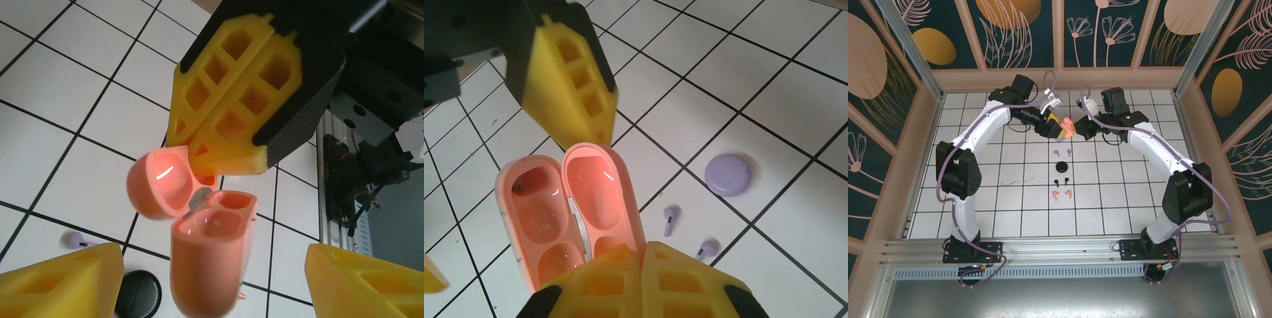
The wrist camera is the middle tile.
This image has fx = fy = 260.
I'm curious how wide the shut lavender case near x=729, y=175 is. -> ~0.049 m
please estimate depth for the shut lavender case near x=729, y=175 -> ~0.286 m
